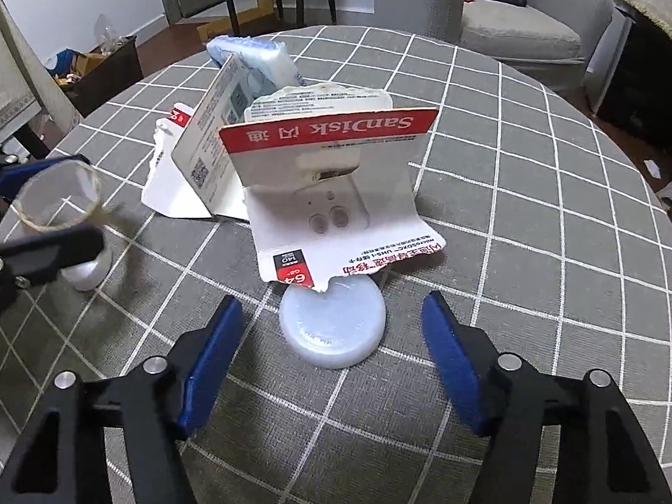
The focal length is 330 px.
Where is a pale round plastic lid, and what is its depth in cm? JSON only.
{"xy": [333, 327], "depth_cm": 11.1}
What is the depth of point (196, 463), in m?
0.089
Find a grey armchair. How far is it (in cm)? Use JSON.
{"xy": [548, 38], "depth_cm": 71.9}
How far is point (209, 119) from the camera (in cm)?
14.2
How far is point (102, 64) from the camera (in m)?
1.122
